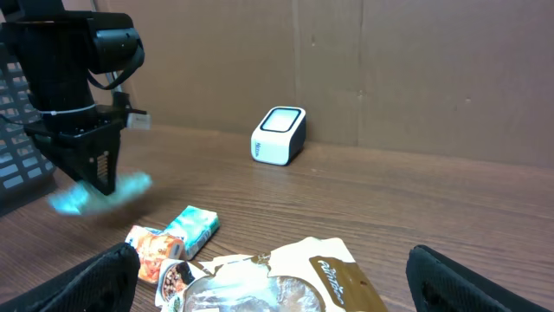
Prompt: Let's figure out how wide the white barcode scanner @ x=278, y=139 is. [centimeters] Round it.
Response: About 12 cm, judging by the image.

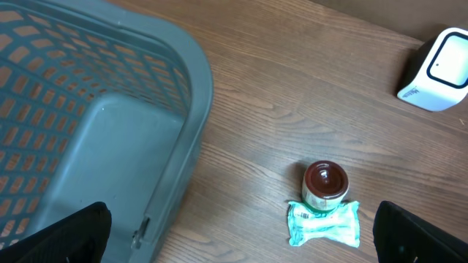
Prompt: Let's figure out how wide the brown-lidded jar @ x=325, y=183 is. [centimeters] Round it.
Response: About 7 cm, judging by the image.

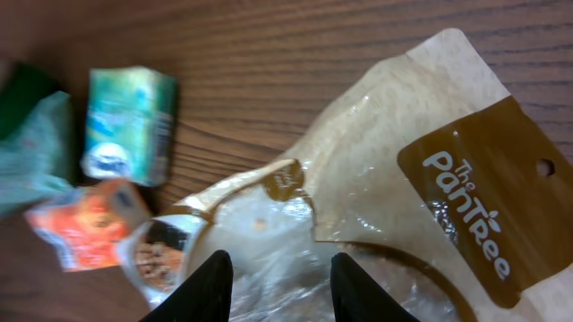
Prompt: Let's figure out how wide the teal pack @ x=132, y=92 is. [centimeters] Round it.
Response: About 6 cm, judging by the image.

